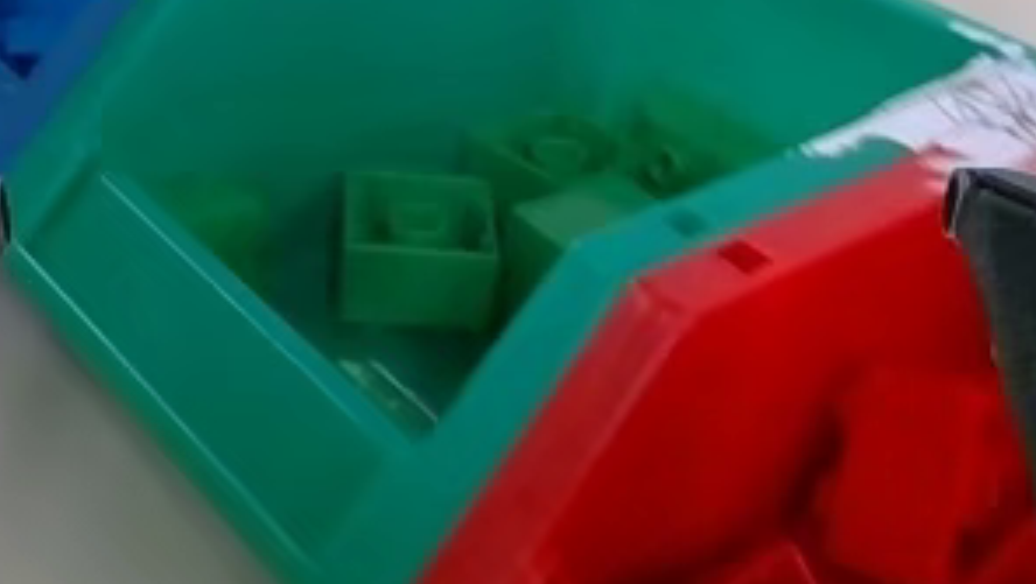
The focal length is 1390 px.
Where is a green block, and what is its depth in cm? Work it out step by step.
Pixel: (418, 264)
Opposite edges: (341, 251), (495, 251)
Size in the image = 495 - 341 = 154 px
True size ≈ 3.2 cm
Depth = focal length * true size / size in the image = 1390 * 3.2 / 154 = 28.9 cm
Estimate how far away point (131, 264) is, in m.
0.24
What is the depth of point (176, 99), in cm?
26.7
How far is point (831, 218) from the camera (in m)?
0.21
